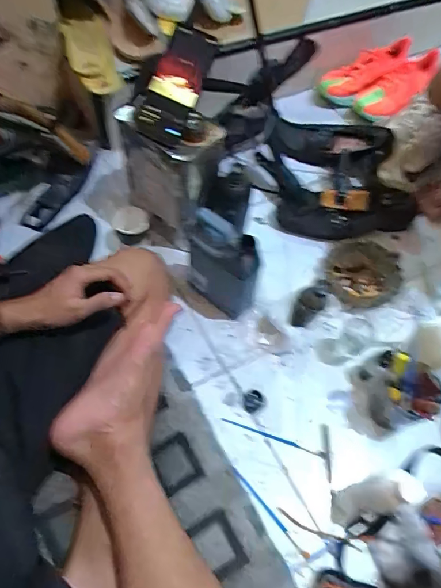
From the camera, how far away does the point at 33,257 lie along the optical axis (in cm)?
83.4

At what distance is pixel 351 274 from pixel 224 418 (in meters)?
0.361

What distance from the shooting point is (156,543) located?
47.8 cm

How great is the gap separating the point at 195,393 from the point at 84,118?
2.252 ft

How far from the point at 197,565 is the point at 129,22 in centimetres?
99.1

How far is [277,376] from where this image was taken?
713mm

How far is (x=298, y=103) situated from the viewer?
1092mm

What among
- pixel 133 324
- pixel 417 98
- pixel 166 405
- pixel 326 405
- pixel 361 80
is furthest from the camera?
pixel 361 80

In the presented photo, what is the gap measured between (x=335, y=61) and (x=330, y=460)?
919 millimetres

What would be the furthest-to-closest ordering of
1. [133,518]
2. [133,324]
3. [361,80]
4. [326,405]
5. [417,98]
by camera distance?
1. [361,80]
2. [417,98]
3. [326,405]
4. [133,324]
5. [133,518]

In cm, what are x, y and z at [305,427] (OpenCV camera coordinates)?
(13.7, 21.3, 67.5)

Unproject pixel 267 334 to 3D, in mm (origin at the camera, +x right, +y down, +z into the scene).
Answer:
(83, 71, 740)

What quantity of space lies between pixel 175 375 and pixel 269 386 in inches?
6.20

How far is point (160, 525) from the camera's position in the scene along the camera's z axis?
491 millimetres

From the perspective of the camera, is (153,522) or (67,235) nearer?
(153,522)

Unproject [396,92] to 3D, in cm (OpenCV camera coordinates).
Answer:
(43.1, -49.3, 103.2)

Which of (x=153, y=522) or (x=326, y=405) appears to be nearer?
(x=153, y=522)

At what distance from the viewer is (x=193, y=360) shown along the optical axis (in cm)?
71.7

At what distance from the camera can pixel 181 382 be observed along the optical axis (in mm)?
678

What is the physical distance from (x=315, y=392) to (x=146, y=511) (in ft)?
1.113

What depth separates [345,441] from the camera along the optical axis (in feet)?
2.184

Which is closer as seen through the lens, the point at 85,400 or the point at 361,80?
the point at 85,400

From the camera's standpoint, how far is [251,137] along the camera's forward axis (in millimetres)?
953
